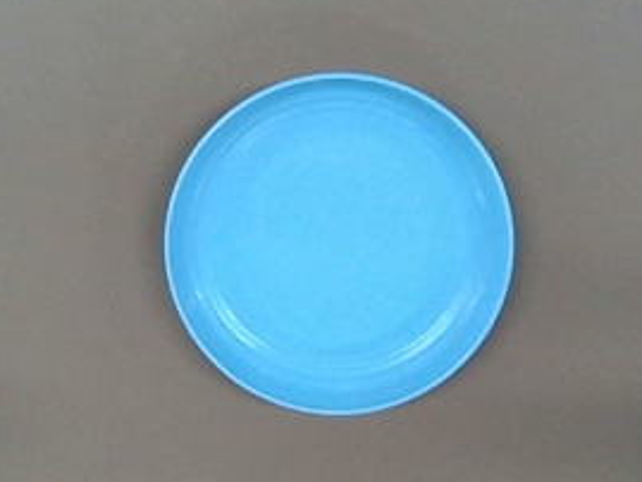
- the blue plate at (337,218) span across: 19.8 centimetres
